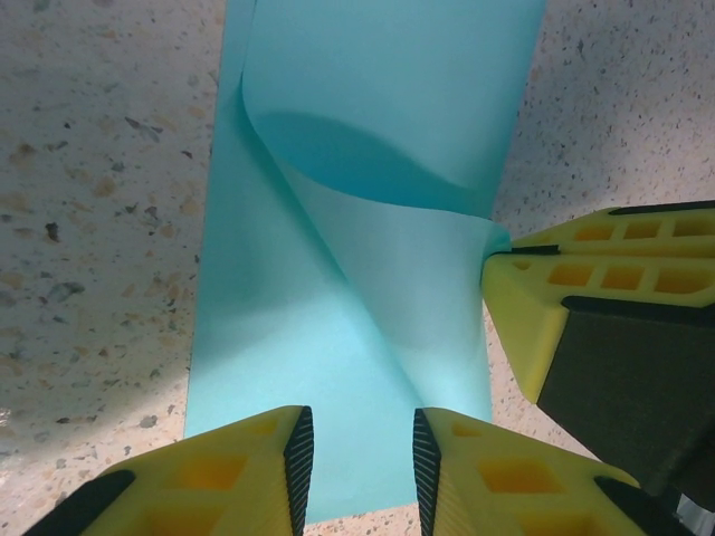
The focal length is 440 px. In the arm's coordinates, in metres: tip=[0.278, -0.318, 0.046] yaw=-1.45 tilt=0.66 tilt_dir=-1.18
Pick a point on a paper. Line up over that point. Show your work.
Paper: pixel (335, 335)
Spot straight below the gripper: (289, 361)
Offset right in the image ~ 0.015 m
Offset up in the image ~ 0.004 m
Image right, in the arm's axes = (cos(yaw), sin(yaw)) = (cos(-1.45), sin(-1.45)) = (0.121, -0.993)
Image up, in the arm's axes = (-sin(yaw), cos(yaw)) = (0.993, 0.121)
Move = offset right * image right + offset up * image up = 0.015 * (0.121, -0.993) + 0.004 * (0.993, 0.121) = (0.006, -0.014) m
Goal = tip + move = (0.278, -0.318) + (0.006, -0.014) = (0.284, -0.332) m
Length of the move = sqrt(0.006**2 + (-0.014)**2) = 0.015 m
Lined up already (within 0.02 m)? 0.015 < 0.02, so yes
